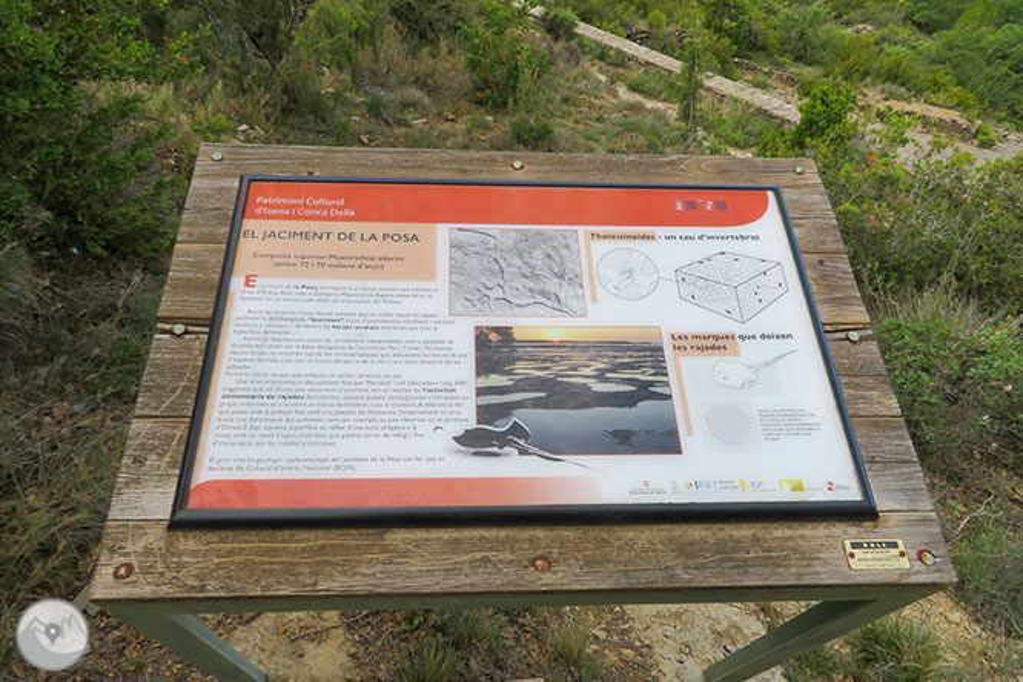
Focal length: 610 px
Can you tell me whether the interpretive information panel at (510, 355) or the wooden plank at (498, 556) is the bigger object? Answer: the wooden plank
